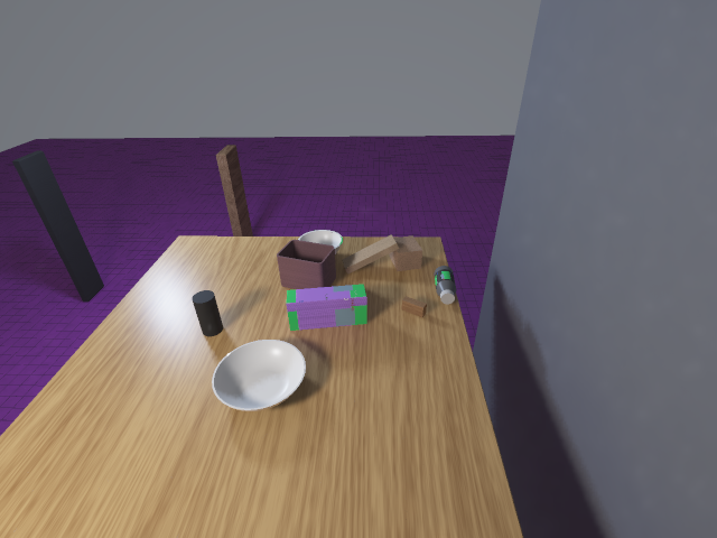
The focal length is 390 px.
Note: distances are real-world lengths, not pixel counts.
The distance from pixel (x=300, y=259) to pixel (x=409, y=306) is 31 cm.
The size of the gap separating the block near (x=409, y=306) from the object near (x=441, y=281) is 4 cm.
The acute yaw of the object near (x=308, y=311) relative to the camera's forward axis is 84°.
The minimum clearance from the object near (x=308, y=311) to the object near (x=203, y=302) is 14 cm.
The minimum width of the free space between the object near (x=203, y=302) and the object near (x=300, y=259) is 17 cm.
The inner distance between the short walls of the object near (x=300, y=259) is 11 cm.
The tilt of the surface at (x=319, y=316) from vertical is 0°.
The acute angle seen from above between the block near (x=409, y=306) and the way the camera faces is 56°.
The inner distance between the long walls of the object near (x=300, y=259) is 8 cm.
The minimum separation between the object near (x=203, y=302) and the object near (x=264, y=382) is 10 cm.
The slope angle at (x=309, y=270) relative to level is 90°.
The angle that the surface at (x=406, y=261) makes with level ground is 90°.
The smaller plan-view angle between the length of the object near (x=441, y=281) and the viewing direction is 6°.
